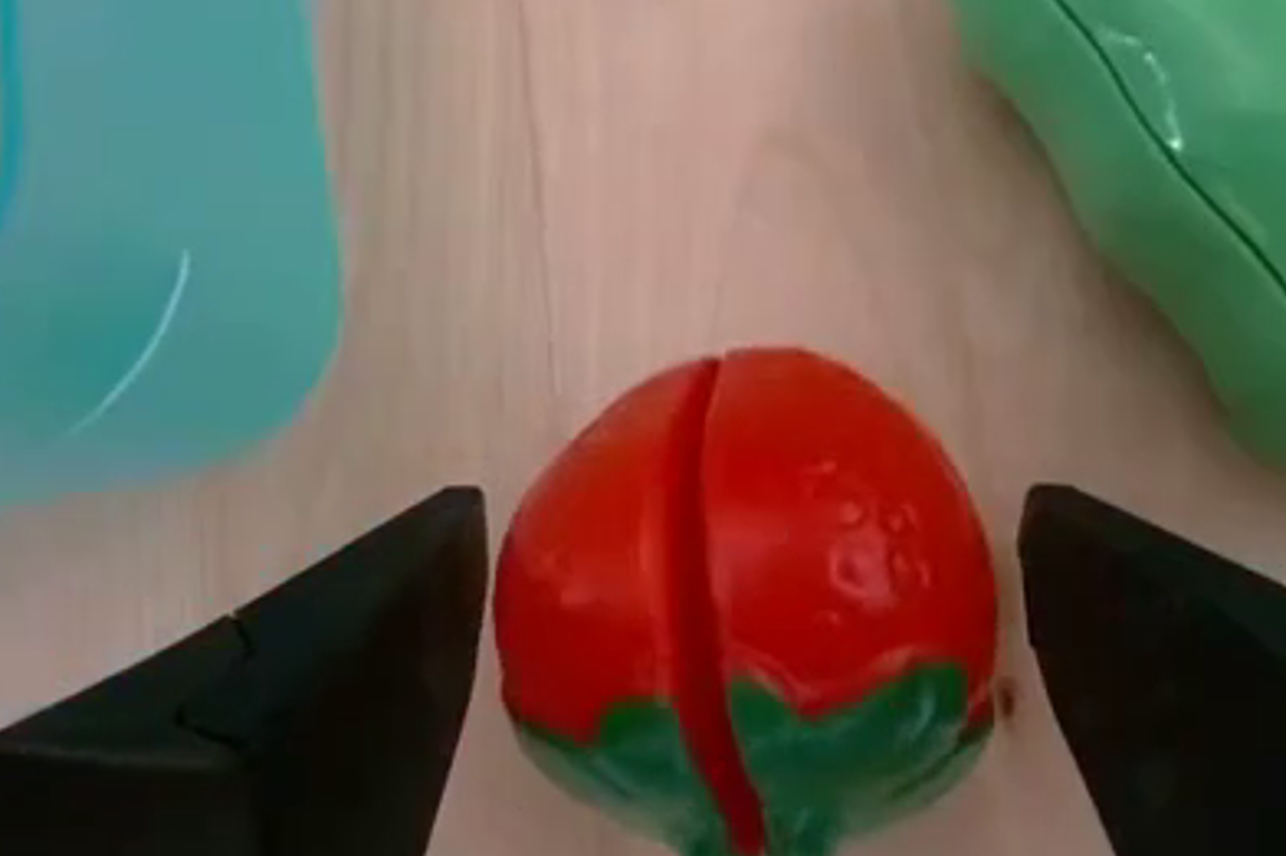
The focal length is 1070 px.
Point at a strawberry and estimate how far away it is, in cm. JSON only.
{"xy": [749, 608], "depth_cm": 8.3}
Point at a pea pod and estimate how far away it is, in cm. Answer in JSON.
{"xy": [1284, 165], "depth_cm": 8.7}
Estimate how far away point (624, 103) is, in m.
0.130
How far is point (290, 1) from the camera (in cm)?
13.9
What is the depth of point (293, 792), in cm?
6.3
